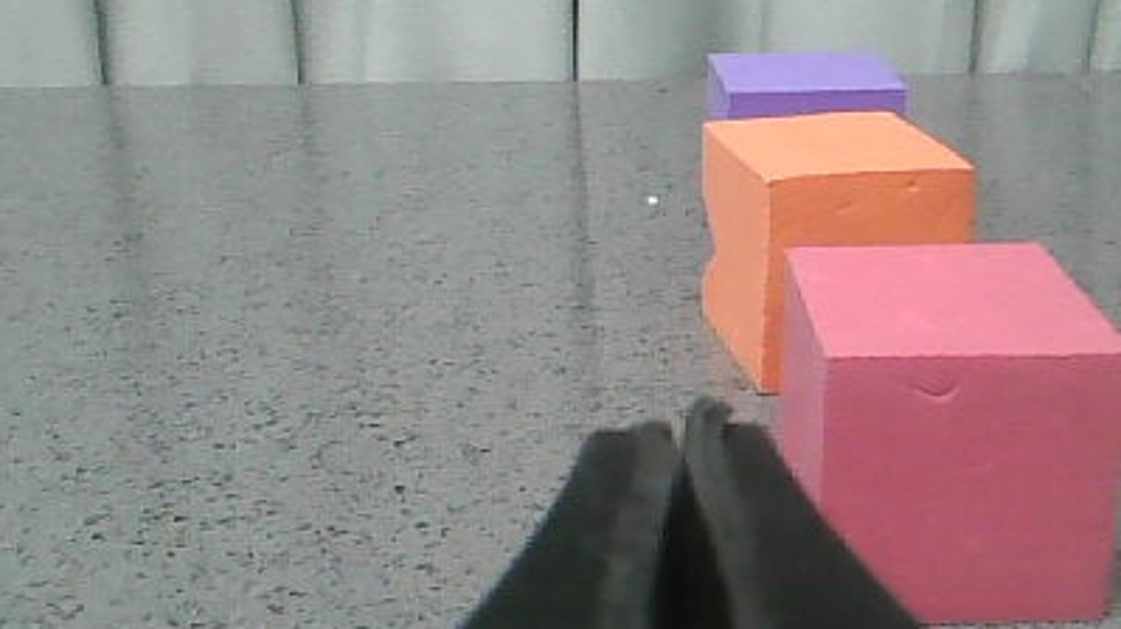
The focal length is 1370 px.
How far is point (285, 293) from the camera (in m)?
0.447
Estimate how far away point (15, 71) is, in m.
0.696
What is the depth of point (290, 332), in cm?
41.7
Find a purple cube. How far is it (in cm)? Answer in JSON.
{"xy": [779, 80], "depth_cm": 47.4}
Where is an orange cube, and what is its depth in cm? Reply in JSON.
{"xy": [835, 178], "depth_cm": 36.1}
